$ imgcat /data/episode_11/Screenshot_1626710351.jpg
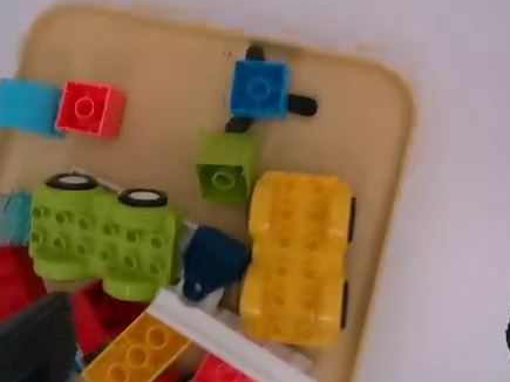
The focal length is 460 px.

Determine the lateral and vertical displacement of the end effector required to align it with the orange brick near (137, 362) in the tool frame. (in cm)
9.0 centimeters to the left / 15.5 centimeters down
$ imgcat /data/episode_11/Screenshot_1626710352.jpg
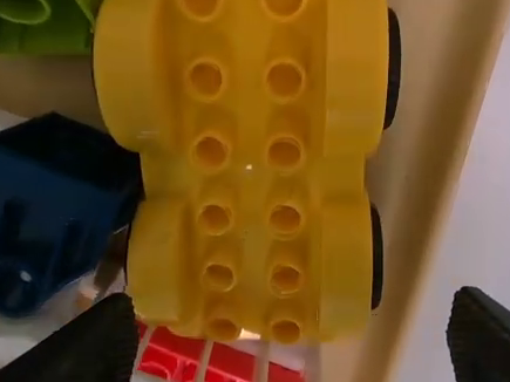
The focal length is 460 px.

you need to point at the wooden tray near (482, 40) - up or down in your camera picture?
up
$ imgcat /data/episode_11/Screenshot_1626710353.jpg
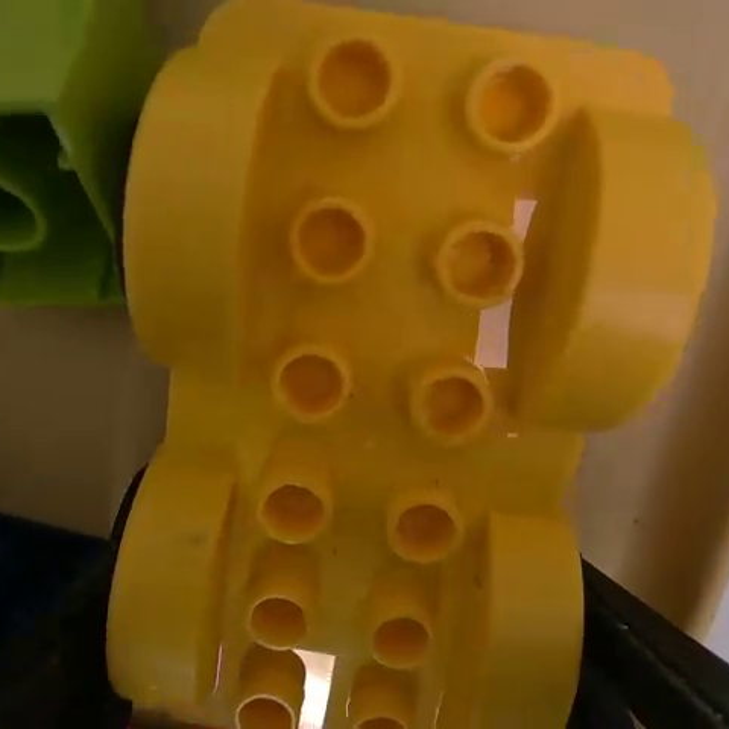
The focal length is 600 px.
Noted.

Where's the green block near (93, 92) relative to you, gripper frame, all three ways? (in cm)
2.6 centimeters to the left / 7.2 centimeters up / 0.2 centimeters back
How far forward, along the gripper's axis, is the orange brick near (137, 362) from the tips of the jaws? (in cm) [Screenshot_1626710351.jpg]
roughly 11.2 centimeters
